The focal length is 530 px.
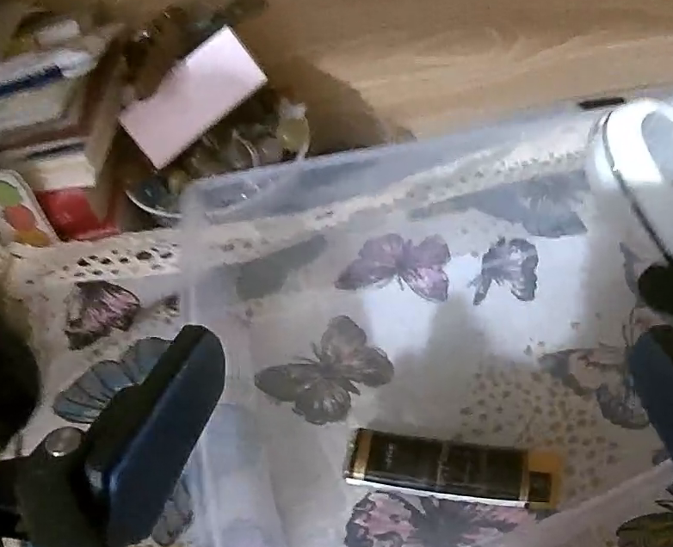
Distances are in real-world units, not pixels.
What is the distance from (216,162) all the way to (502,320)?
159 millimetres

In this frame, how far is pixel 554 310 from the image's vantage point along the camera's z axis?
23.3 centimetres

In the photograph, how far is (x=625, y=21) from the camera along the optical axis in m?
0.33

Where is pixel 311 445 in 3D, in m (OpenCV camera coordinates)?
(-0.012, 0.069, 0.205)

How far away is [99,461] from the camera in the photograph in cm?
7.6

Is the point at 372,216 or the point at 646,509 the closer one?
the point at 646,509

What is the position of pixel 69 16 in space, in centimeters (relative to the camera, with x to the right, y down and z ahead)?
(-14.9, -12.6, 23.2)

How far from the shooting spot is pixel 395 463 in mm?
184

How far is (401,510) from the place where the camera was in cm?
18.3

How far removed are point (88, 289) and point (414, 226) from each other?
173mm

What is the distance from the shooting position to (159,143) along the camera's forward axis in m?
0.24

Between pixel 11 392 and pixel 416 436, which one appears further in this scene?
pixel 11 392

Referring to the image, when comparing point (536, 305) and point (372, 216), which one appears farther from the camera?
point (372, 216)

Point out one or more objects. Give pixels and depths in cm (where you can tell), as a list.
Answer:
- clear plastic bin (291, 181)
- gold cap (546, 478): 17.3 cm
- torch (657, 181)

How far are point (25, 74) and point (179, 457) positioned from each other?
0.18 meters

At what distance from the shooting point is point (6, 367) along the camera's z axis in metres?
0.22

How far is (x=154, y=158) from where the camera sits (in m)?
0.25

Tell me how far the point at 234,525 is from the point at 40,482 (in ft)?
0.42
